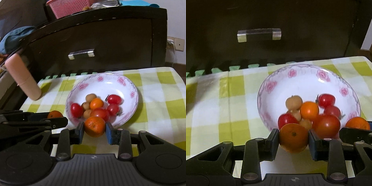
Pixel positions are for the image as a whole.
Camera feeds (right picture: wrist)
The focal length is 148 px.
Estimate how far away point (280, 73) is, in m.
0.29
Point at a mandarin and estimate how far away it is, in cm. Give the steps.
Position in the image: (294, 137)
Edges: (294, 123), (294, 153)
Apparent span = 153 - 123 = 30 px
Actual span ≈ 3.0 cm
Distance = focal length * actual span / apparent span = 148 * 3.0 / 30 = 14.8 cm
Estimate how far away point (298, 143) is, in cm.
13.6
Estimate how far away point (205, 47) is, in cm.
27.2
